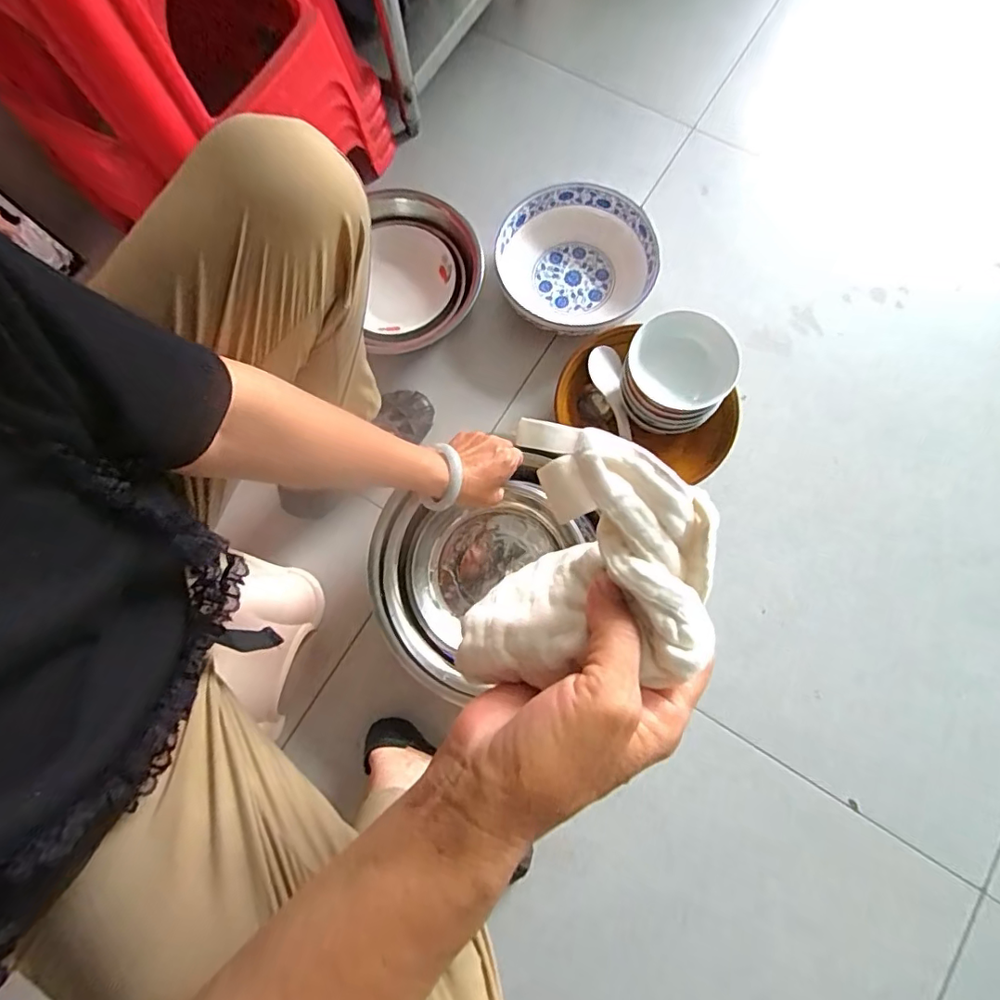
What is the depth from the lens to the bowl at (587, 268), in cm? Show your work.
Edge pixels: (494, 258), (661, 258)
True size across the line of sight ≈ 25.4 cm
Size in the image = 661 - 494 = 167 px
Focal length ≈ 530 px
Distance from the camera = focal length · true size / size in the image = 530 · 25.4 / 167 = 80.6 cm
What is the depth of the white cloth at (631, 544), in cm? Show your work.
Edge pixels: (542, 421), (542, 688)
True size across the line of sight ≈ 11.7 cm
Size in the image = 688 - 421 = 267 px
Distance from the camera = focal length · true size / size in the image = 530 · 11.7 / 267 = 23.2 cm
